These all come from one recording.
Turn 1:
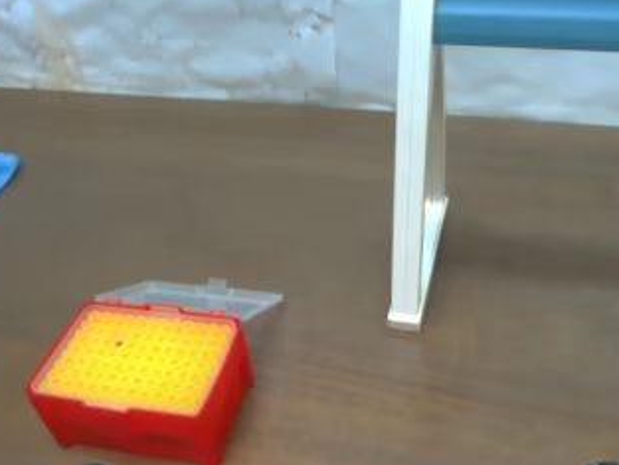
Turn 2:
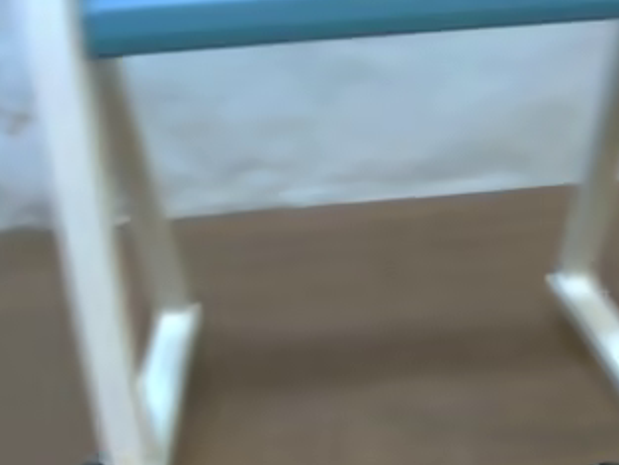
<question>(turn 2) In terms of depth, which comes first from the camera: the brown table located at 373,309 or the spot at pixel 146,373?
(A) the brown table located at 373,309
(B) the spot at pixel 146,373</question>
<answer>(B) the spot at pixel 146,373</answer>
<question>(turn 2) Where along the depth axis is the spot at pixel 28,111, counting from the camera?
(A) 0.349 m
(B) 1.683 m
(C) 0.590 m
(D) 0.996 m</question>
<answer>(C) 0.590 m</answer>
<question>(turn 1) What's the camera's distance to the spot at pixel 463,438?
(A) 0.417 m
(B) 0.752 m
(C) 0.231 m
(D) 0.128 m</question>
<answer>(A) 0.417 m</answer>
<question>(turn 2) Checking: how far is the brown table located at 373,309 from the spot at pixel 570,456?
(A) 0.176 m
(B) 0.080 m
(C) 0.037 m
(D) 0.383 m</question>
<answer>(A) 0.176 m</answer>
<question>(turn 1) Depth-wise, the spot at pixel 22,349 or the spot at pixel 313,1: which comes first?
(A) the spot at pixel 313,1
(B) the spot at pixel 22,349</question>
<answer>(B) the spot at pixel 22,349</answer>
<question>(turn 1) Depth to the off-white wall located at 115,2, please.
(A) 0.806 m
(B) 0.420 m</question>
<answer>(A) 0.806 m</answer>
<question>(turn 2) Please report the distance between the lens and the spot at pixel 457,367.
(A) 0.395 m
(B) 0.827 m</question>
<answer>(A) 0.395 m</answer>
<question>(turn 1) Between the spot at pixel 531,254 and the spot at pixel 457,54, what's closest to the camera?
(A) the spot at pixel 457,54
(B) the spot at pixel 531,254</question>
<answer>(B) the spot at pixel 531,254</answer>
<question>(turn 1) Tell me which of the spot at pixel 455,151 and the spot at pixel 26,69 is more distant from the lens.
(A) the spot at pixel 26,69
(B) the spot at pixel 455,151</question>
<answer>(A) the spot at pixel 26,69</answer>
